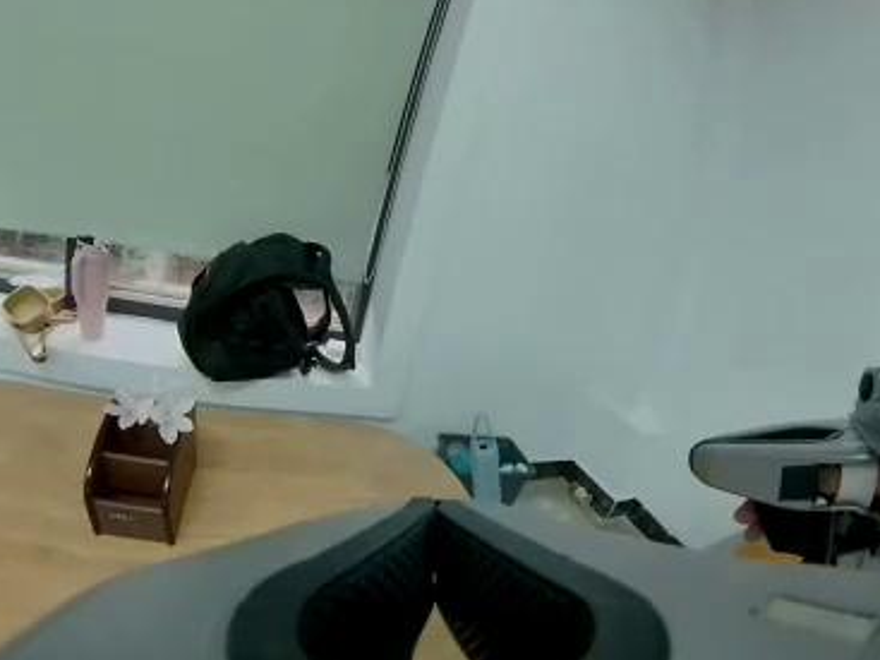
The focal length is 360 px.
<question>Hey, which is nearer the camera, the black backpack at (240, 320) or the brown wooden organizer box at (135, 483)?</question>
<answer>the brown wooden organizer box</answer>
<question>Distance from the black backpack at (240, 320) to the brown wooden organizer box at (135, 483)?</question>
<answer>48.2 cm</answer>
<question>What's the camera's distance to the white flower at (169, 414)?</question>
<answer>37.4 cm</answer>
